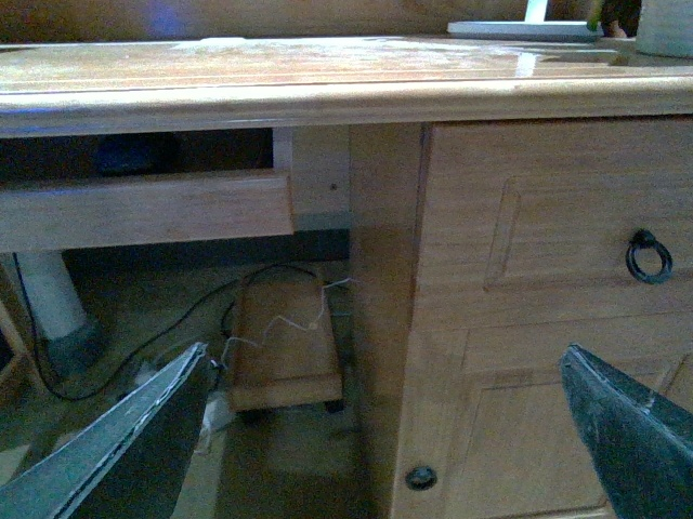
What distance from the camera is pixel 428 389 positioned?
466 millimetres

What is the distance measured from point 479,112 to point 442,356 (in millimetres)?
244

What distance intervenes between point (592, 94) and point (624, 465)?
0.966 feet

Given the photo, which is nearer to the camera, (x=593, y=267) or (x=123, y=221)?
(x=123, y=221)

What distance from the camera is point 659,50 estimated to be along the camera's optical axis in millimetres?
411

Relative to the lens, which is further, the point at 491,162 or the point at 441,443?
the point at 441,443

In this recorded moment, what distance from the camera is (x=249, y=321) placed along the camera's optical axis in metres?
1.157

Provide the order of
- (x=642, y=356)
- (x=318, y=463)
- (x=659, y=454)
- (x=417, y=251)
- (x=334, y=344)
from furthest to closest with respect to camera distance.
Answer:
(x=334, y=344), (x=318, y=463), (x=642, y=356), (x=417, y=251), (x=659, y=454)

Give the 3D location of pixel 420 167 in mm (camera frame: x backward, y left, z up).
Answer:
(-339, -58, 77)

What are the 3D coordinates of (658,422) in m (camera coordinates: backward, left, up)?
(-0.073, -0.054, -0.027)

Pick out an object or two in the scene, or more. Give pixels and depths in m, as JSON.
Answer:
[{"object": "cabinet", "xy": [520, 325], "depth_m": 0.426}]

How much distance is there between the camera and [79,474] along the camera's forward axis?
0.062 metres

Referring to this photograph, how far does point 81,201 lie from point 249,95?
14.4 centimetres

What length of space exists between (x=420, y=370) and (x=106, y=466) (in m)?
0.408

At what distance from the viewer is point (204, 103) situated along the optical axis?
276 millimetres

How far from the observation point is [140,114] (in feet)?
0.898

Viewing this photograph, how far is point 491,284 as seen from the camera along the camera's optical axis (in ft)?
1.293

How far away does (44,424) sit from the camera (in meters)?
0.956
